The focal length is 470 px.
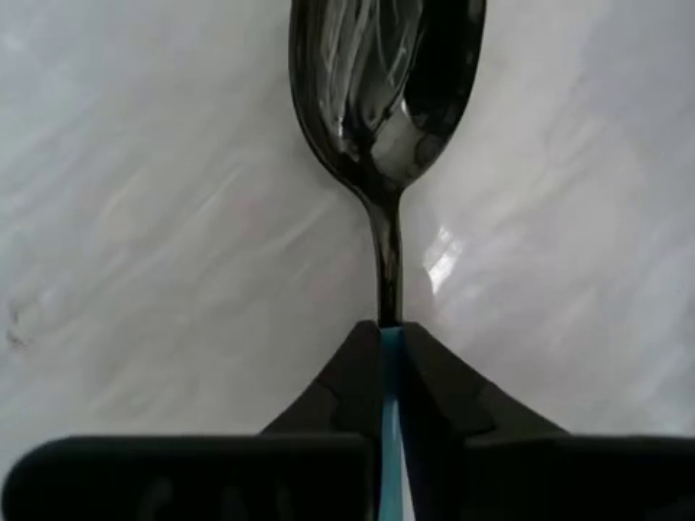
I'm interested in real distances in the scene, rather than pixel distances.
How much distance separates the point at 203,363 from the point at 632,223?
107 mm

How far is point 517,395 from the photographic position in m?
0.115

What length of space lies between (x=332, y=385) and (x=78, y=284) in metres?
0.066

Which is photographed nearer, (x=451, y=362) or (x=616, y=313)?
(x=451, y=362)

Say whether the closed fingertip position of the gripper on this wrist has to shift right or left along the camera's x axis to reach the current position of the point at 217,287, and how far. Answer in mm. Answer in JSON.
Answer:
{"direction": "left", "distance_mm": 39}

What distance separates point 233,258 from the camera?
0.347ft

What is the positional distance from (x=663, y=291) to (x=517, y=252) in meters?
0.040

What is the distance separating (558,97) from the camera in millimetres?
109

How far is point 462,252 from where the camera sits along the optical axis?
0.363 ft

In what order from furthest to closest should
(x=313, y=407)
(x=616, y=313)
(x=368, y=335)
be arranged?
(x=616, y=313)
(x=368, y=335)
(x=313, y=407)

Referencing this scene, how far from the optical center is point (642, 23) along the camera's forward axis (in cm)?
10.9

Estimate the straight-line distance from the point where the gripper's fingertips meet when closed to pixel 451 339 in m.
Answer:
0.016

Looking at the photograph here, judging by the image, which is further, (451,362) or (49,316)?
(49,316)

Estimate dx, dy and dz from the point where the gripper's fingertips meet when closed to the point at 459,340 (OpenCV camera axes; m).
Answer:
(0.018, 0.000, 0.003)

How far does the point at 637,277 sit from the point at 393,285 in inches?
2.43

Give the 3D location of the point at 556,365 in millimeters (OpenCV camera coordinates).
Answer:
(52, 26, 116)

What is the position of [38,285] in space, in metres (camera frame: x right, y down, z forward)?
(-0.068, 0.006, 0.102)

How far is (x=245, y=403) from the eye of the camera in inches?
4.30

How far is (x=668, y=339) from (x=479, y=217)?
2.31 inches

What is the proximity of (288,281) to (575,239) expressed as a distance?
69mm

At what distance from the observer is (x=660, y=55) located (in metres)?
0.110

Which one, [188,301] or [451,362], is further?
[188,301]

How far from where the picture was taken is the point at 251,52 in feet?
0.334

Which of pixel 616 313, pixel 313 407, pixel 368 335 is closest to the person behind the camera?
pixel 313 407

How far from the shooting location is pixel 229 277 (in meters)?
0.106

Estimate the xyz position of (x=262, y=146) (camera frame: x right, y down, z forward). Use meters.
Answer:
(-0.019, -0.025, 0.104)
